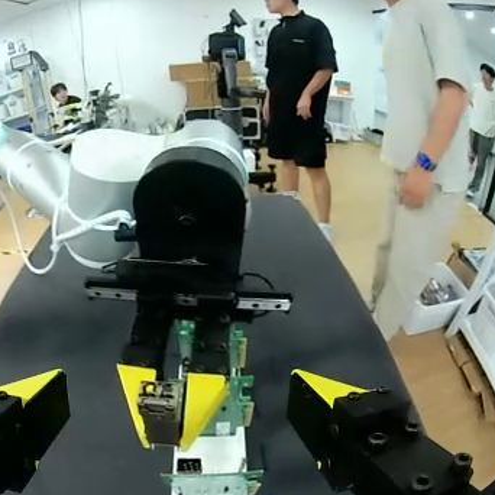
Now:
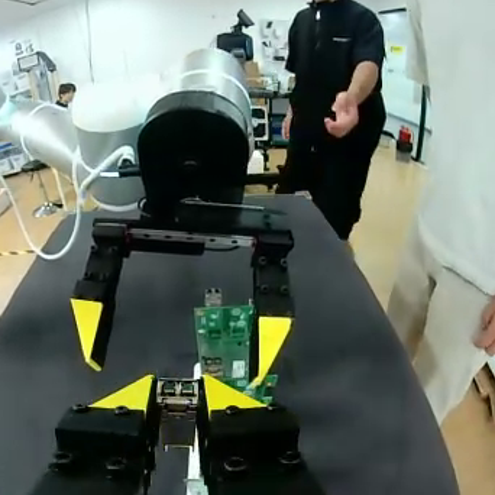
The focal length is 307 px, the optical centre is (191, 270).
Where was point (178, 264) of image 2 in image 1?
hidden
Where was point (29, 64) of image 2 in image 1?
[22, 63]
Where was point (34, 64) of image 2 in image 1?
[26, 64]
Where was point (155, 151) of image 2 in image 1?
moved
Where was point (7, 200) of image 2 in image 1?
[0, 200]
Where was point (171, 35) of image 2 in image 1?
[164, 34]
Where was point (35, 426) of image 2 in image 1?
hidden
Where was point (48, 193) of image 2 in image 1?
hidden
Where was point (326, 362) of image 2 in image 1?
[311, 362]
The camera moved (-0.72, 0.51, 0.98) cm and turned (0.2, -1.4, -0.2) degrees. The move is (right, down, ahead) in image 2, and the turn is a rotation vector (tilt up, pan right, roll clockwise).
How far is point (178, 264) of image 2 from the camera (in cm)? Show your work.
Match in image 1: hidden, so can't triangulate
Estimated depth ≈ 58.0 cm
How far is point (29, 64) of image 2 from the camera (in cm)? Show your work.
Match in image 1: (22, 63)
Lens distortion: too large to triangulate
Estimated depth ≈ 292.9 cm
